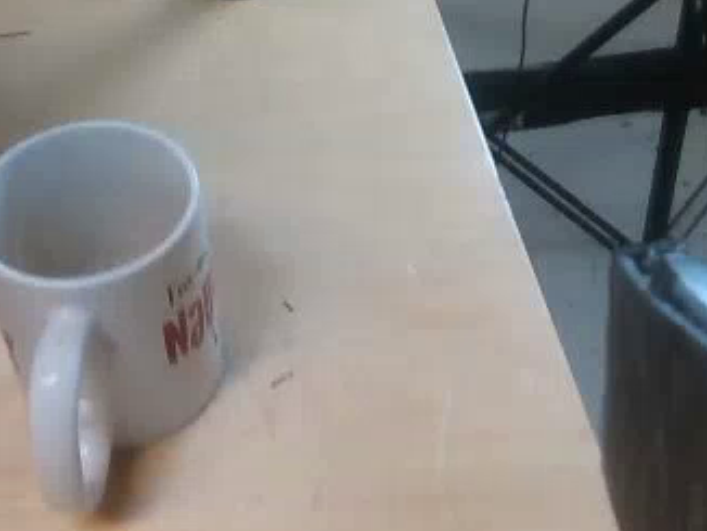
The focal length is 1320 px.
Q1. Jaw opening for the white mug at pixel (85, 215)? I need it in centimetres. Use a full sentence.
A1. A gripper closing on the white mug at pixel (85, 215) needs an opening of about 7.6 centimetres.

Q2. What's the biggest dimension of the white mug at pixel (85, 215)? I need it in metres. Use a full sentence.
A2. End to end, the white mug at pixel (85, 215) spans about 0.120 metres.

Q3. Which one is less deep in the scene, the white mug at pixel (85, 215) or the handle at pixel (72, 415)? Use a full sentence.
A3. In this photo, of the white mug at pixel (85, 215) and the handle at pixel (72, 415), the one closer to the camera is the handle.

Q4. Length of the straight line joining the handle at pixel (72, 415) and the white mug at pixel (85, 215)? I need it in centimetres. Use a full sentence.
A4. The distance of the handle at pixel (72, 415) from the white mug at pixel (85, 215) is about 10.7 centimetres.

